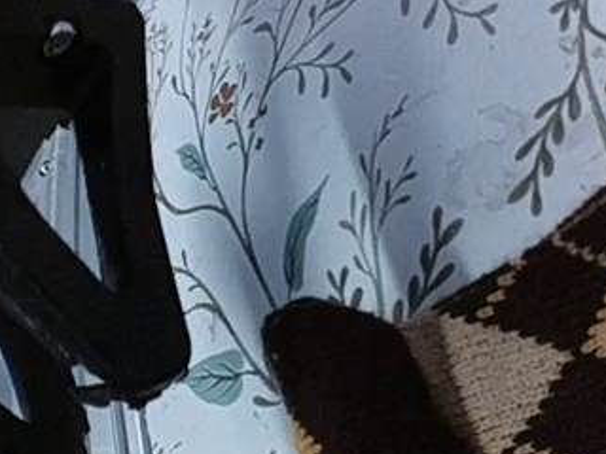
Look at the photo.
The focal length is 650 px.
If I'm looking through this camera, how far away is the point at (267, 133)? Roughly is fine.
184mm
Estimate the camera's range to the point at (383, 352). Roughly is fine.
101mm
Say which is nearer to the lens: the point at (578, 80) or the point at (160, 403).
the point at (578, 80)
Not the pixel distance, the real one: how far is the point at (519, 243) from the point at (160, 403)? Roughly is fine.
124mm
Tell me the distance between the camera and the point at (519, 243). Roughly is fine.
109mm
